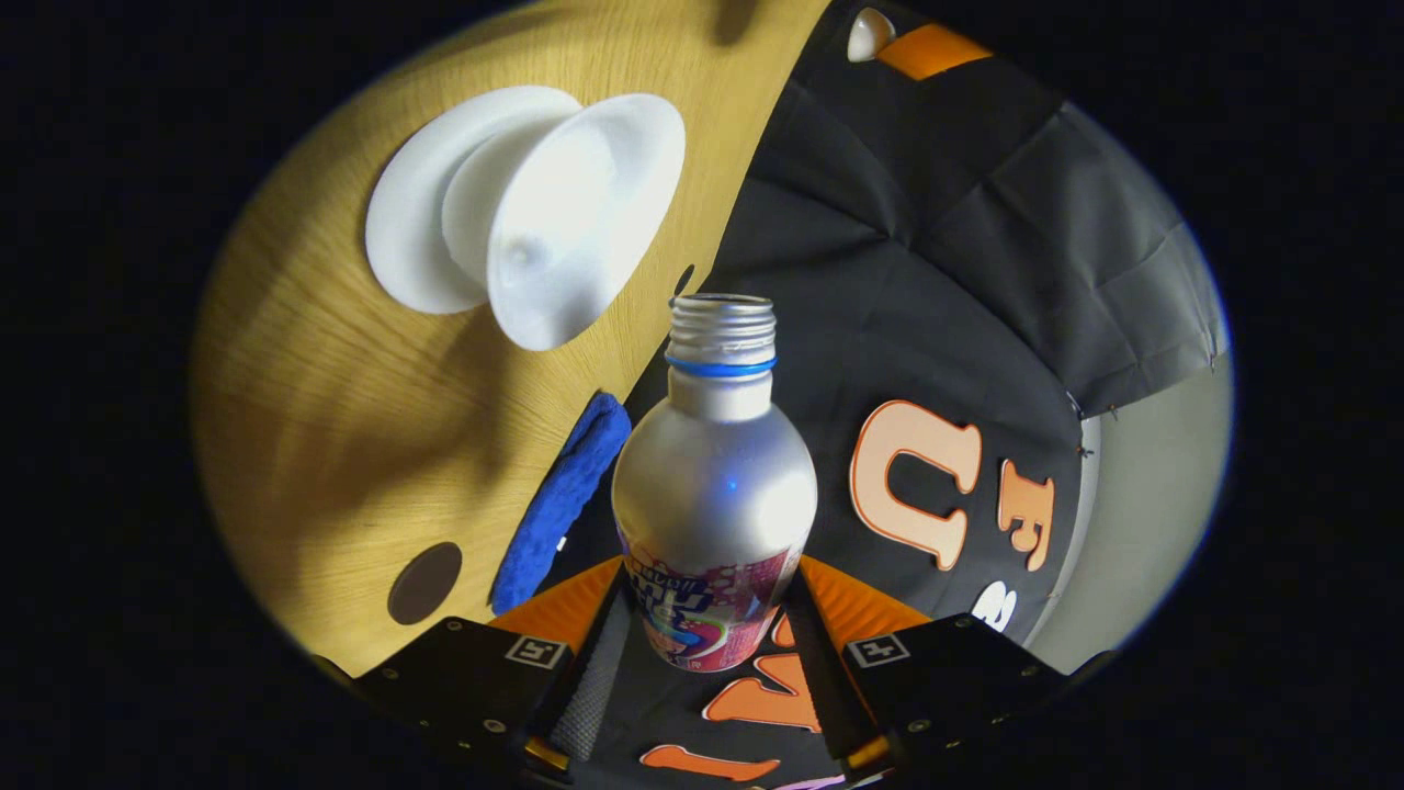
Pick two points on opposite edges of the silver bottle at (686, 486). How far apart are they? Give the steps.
True span ~ 5.6 cm
Edge pixels: (613, 501), (811, 461)
Span in pixels = sqrt((811 - 613)**2 + (501 - 461)**2) = 202 px
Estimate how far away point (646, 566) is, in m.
0.09
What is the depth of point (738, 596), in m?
0.09
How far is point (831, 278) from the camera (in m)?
0.53
